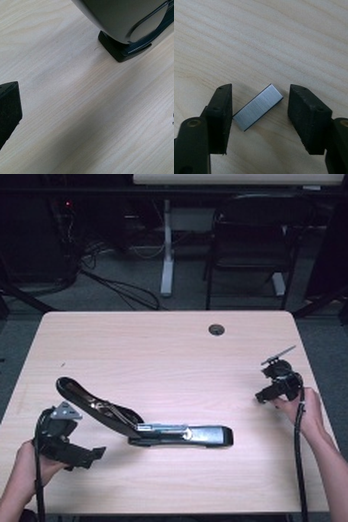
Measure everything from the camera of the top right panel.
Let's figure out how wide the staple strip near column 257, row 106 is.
1.2 centimetres

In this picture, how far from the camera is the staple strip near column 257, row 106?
10.2 centimetres

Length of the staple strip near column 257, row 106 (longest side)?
3.4 centimetres

